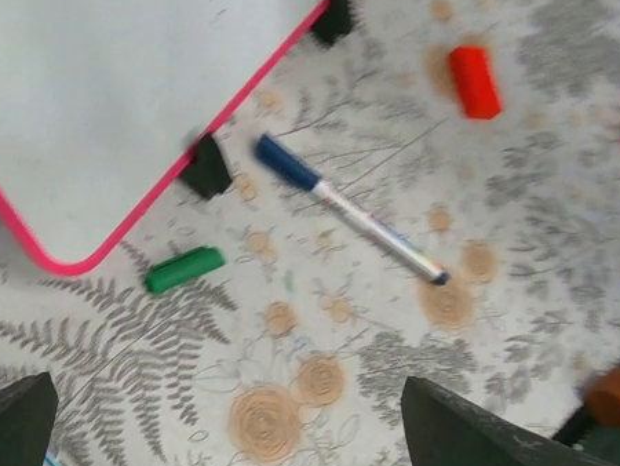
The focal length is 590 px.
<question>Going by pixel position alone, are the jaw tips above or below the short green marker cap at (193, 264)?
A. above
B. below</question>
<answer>B.</answer>
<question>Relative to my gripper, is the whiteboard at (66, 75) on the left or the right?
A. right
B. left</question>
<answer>B.</answer>
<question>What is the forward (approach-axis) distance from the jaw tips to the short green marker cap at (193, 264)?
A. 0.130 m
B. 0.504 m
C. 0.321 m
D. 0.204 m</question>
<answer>A.</answer>
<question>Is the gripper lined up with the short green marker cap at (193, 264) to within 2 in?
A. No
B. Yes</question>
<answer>A.</answer>
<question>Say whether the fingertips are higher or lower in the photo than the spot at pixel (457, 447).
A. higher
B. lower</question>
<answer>A.</answer>
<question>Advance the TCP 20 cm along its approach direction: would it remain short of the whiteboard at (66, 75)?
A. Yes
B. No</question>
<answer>B.</answer>
